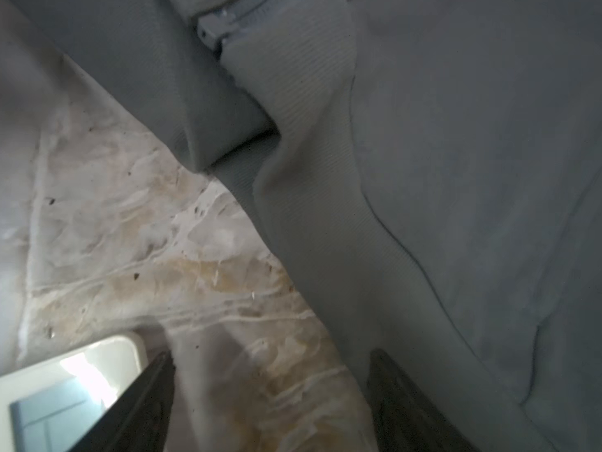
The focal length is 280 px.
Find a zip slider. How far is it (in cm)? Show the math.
Pixel: (216, 25)
Edge pixels: (202, 42), (228, 13)
Size in the image = sqrt((228 - 202)^2 + (42 - 13)^2) = 39 px
True size: about 1.1 cm
Distance = focal length * true size / size in the image = 280 * 1.1 / 39 = 7.9 cm
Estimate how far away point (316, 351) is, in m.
0.131
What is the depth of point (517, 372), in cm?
12.4
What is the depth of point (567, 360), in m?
0.130
